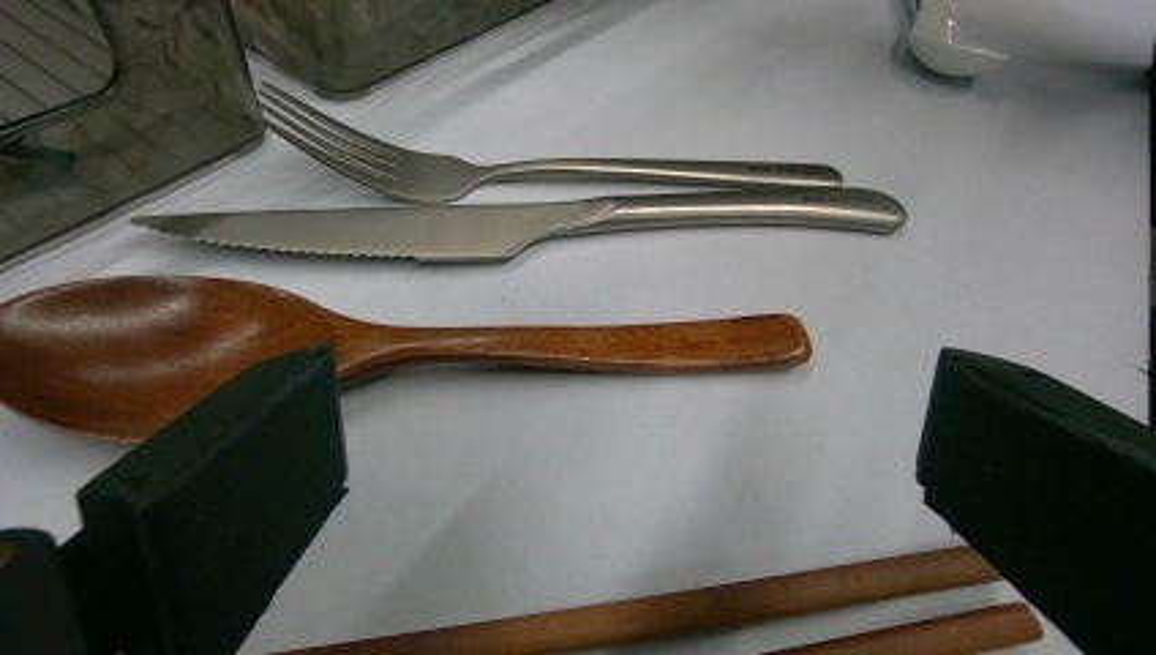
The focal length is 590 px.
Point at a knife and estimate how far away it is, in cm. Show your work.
Position in the image: (448, 233)
Opposite edges: (214, 242), (904, 214)
Size in pixels = √((904 − 214)² + (242 − 214)²) = 691 px
Real size ≈ 21.0 cm
Distance = focal length × real size / size in pixels = 590 × 21.0 / 691 = 17.9 cm
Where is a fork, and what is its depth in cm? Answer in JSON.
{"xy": [415, 176], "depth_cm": 18.1}
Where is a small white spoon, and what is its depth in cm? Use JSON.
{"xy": [944, 47], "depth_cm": 26.7}
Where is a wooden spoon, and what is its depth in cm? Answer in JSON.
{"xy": [121, 347], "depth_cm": 11.8}
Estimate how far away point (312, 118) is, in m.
0.17
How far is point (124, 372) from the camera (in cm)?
11.6
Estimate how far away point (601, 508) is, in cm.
12.6
